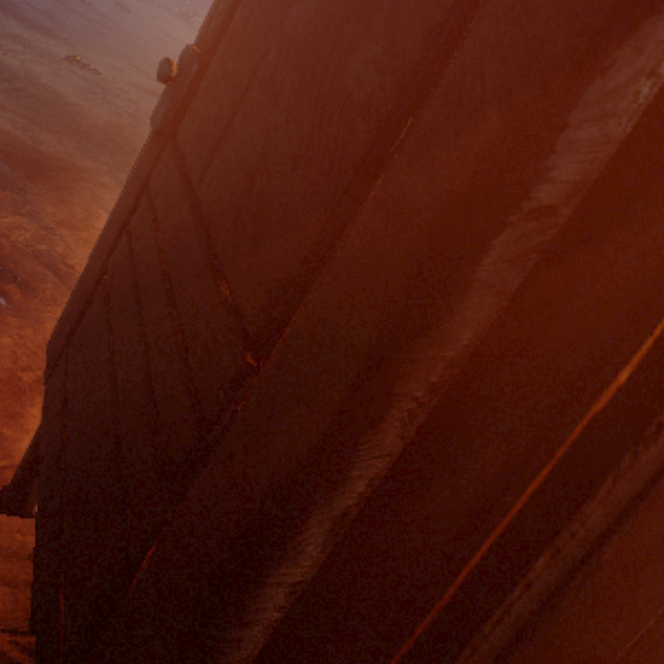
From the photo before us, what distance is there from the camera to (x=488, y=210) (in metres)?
0.76

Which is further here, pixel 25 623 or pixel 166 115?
pixel 166 115

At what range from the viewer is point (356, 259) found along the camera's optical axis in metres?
0.95

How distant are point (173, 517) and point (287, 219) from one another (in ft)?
1.75

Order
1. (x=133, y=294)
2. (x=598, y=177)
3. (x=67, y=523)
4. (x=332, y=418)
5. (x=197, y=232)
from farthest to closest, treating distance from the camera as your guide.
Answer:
(x=133, y=294) → (x=67, y=523) → (x=197, y=232) → (x=332, y=418) → (x=598, y=177)

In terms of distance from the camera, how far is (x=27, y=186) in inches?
224

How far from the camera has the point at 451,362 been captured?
0.85 meters

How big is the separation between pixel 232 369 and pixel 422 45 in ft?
1.93

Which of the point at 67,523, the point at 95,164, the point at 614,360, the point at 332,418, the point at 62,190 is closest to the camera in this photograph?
the point at 614,360

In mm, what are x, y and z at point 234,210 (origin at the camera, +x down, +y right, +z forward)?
(-247, -195, 1371)

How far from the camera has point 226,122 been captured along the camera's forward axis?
1.58 metres

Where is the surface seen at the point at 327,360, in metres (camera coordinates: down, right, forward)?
(0.03, -0.01, 0.94)

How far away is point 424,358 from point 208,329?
58 cm

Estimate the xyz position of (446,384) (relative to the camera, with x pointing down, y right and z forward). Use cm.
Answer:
(6, 13, 87)

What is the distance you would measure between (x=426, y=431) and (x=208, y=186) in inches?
33.7

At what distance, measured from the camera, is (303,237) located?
1096 mm

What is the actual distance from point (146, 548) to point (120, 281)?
90 centimetres

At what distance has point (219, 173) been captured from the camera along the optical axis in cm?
151

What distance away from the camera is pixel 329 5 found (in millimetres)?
1272

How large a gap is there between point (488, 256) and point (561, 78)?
7.9 inches

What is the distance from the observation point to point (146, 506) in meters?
1.31
